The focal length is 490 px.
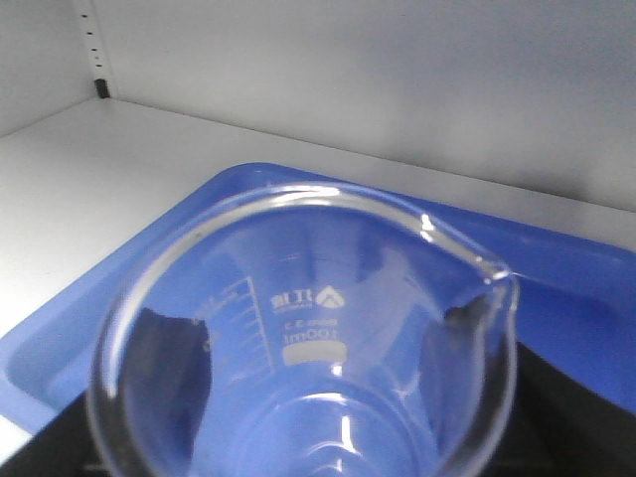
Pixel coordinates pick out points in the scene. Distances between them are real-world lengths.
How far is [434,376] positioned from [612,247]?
289 mm

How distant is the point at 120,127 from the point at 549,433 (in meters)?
0.604

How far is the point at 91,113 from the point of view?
0.630 m

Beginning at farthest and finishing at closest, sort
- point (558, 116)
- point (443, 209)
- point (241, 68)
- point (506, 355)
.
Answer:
point (241, 68)
point (558, 116)
point (443, 209)
point (506, 355)

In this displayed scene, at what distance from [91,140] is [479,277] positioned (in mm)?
561

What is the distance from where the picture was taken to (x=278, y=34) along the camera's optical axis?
0.494 meters

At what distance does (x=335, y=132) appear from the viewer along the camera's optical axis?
0.522m

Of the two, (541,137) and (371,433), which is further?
(541,137)

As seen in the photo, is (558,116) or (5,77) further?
(5,77)

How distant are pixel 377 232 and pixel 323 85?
42.3cm

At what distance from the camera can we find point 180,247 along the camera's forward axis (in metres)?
0.098

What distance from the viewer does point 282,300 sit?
0.375 ft

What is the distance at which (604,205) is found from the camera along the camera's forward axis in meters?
0.430

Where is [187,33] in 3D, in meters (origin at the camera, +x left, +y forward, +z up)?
(0.145, 0.546, 0.211)

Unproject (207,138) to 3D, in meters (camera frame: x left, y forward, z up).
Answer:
(0.127, 0.561, 0.097)

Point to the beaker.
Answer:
[298,338]

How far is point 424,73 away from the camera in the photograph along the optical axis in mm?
445

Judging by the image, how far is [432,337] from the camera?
0.102 meters
